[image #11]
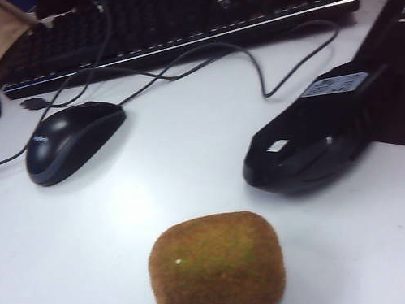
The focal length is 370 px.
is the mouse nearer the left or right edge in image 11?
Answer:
Left
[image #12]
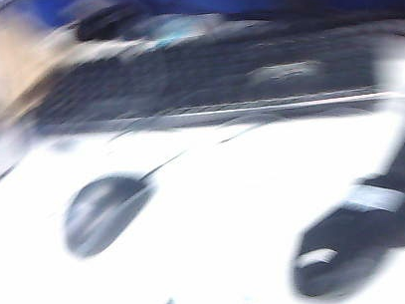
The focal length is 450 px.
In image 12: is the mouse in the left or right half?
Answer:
Left
